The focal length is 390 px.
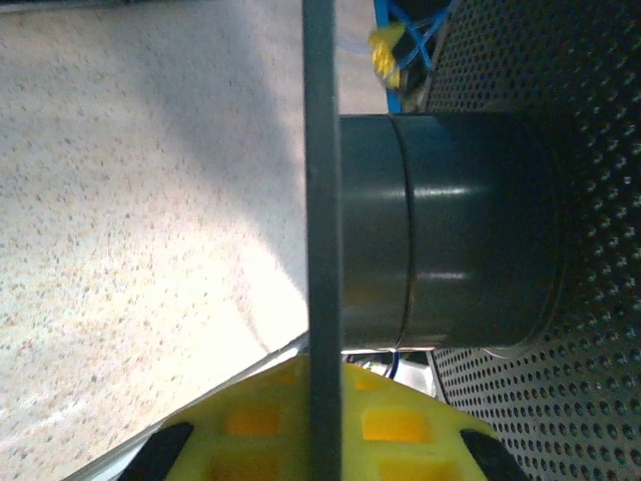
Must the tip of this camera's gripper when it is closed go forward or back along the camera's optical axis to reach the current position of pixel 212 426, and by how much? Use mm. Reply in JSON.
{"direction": "back", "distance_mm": 29}

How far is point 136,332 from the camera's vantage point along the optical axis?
13.59 inches

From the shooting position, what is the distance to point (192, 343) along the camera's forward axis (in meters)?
0.390

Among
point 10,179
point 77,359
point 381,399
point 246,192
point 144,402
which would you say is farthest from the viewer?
point 246,192

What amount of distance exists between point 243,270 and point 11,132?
0.798 ft

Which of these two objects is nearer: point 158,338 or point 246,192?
point 158,338

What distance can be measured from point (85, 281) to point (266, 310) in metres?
0.209

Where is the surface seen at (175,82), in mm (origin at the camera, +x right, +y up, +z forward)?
(-145, 157, 388)

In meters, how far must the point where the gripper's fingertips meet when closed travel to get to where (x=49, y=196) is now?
0.299

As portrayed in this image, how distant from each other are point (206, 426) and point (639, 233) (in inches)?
3.52

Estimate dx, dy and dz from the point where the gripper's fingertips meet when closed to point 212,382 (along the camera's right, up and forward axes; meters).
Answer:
(-0.114, -0.114, 0.313)

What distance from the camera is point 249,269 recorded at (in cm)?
45.5

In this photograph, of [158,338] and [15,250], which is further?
[158,338]

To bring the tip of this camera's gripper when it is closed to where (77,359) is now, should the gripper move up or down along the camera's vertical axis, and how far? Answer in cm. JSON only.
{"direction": "down", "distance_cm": 6.0}

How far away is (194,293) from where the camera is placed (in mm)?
395

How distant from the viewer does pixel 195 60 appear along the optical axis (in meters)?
0.407

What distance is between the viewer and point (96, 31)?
0.329m

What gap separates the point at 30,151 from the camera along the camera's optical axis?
0.288 m

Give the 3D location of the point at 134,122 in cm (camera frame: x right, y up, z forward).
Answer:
(-16.9, 10.7, 35.2)

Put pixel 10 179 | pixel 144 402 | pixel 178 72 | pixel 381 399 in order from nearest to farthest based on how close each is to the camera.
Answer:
pixel 381 399, pixel 10 179, pixel 144 402, pixel 178 72

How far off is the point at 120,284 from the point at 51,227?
0.230 feet

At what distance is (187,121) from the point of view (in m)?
0.396

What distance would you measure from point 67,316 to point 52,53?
0.206 meters

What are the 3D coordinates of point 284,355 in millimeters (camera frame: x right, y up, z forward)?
(-45, -146, 495)

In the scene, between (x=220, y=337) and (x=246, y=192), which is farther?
(x=246, y=192)

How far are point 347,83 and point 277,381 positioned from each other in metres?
0.632

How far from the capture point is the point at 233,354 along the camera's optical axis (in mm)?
429
